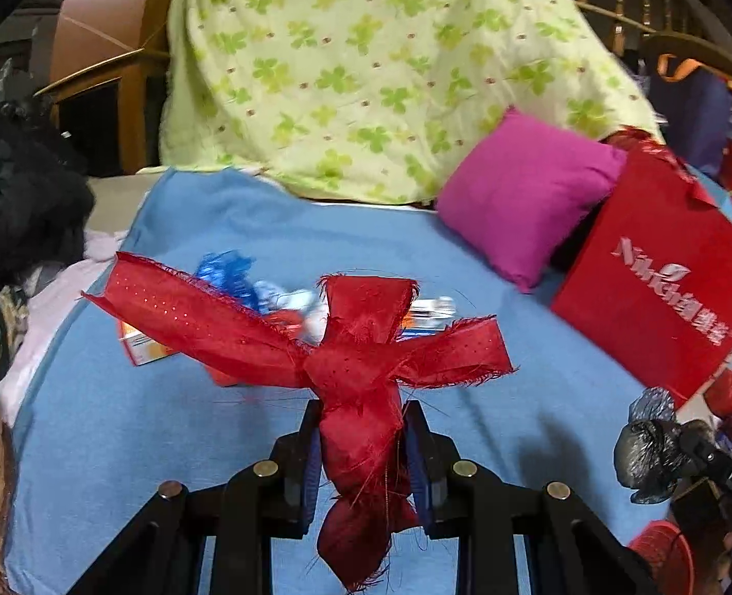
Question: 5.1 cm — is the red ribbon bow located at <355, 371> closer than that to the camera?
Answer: No

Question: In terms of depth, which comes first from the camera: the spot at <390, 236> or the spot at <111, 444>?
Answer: spot at <111, 444>

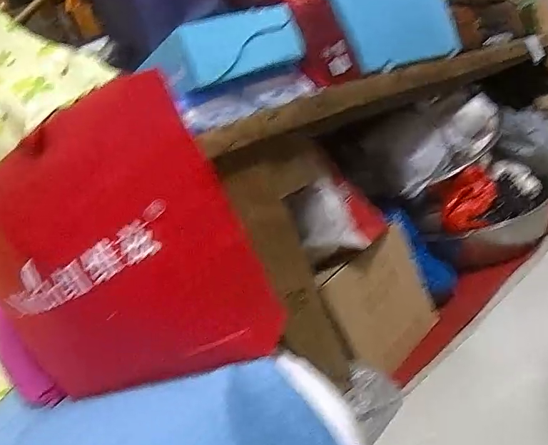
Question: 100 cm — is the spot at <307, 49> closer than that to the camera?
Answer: Yes

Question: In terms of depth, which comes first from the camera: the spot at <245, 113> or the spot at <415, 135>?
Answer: spot at <245, 113>

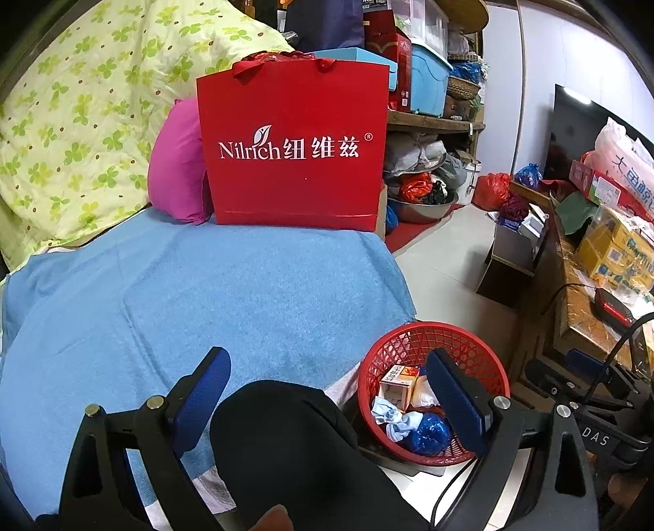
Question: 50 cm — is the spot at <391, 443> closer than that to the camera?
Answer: Yes

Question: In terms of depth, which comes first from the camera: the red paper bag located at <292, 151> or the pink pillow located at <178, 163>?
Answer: red paper bag

